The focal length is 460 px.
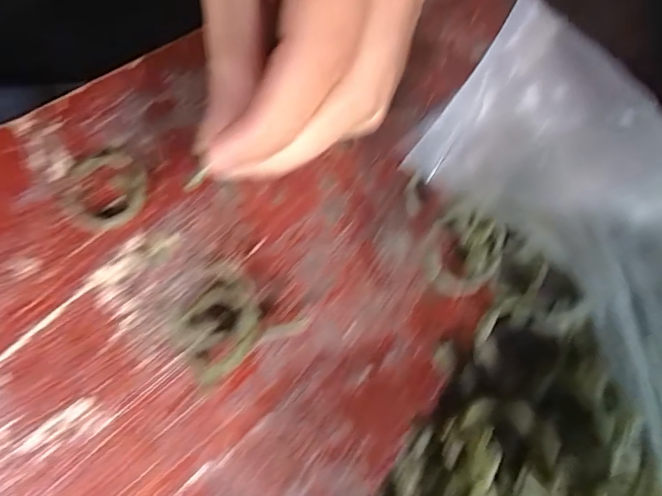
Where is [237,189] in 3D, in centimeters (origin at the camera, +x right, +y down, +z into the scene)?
(-3.0, -1.9, 14.6)

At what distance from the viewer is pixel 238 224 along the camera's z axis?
0.143m

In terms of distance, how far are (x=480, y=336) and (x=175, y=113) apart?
0.119 metres

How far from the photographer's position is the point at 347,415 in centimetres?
12.8

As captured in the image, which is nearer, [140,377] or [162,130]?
[140,377]

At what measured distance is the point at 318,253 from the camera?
14.1 centimetres

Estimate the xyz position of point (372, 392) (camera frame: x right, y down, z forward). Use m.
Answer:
(0.012, 0.041, 0.129)

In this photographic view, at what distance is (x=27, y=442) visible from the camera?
12.5cm

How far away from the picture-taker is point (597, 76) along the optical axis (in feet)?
0.324

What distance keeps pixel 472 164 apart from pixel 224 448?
0.341 feet

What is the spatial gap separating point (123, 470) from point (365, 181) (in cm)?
10.9

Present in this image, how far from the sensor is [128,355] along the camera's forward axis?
132 millimetres

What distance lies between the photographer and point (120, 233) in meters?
0.142

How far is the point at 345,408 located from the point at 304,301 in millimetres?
32

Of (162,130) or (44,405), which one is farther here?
(162,130)

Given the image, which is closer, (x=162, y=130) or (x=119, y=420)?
(x=119, y=420)

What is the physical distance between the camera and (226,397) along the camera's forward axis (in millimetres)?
128

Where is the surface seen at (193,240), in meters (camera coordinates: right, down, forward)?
(-0.043, -0.002, 0.141)

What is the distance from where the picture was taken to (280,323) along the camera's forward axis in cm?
13.4

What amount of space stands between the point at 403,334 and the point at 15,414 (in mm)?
112

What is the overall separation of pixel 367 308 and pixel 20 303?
0.103 meters
